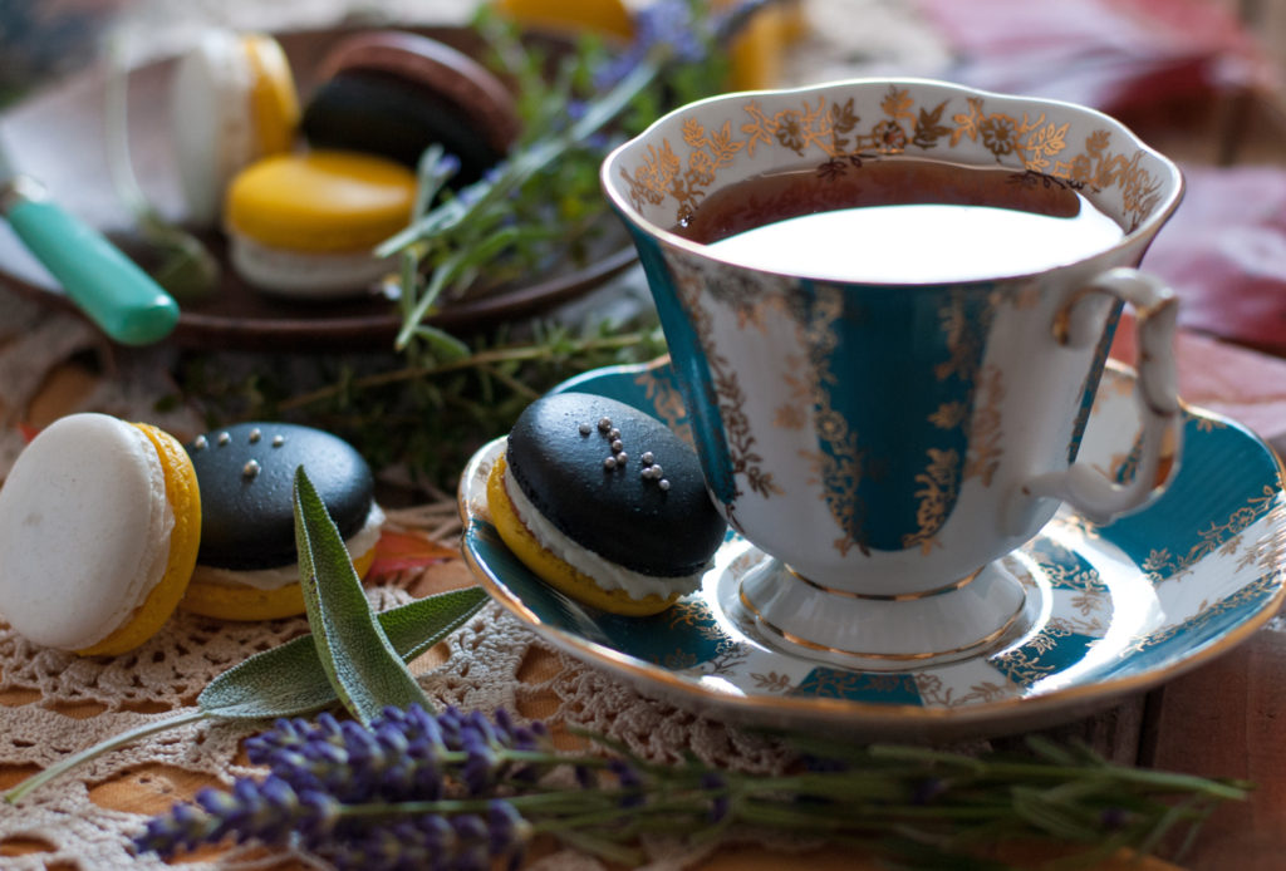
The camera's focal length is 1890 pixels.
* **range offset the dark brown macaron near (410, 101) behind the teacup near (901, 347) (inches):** 6.7
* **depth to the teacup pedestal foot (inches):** 11.2
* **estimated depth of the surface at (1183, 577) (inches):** 11.5
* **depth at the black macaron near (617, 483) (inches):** 11.1
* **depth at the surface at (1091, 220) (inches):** 11.2
